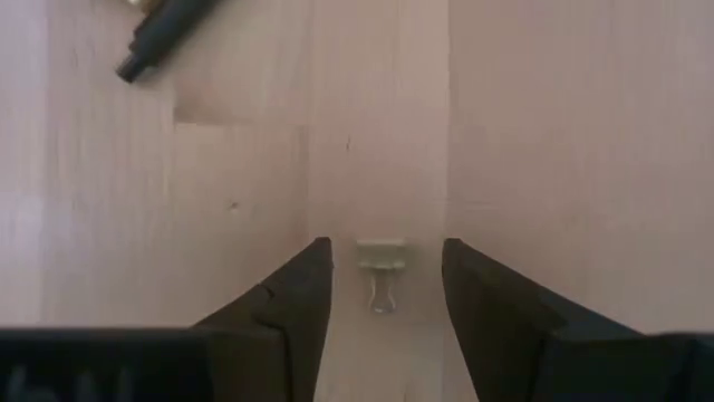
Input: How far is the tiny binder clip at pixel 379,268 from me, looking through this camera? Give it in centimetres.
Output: The tiny binder clip at pixel 379,268 lies at roughly 12.2 cm from the camera.
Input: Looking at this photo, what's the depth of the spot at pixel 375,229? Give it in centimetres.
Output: The spot at pixel 375,229 sits 12.2 cm from the camera.
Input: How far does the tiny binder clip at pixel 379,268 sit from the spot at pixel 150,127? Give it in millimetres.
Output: The Euclidean distance from the spot at pixel 150,127 to the tiny binder clip at pixel 379,268 measures 93 mm.
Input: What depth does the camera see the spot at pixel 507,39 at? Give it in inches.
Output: Relative to the camera, the spot at pixel 507,39 sits at a depth of 4.8 in.
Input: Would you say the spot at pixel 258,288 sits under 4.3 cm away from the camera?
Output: No.
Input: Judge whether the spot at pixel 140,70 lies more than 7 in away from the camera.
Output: No.
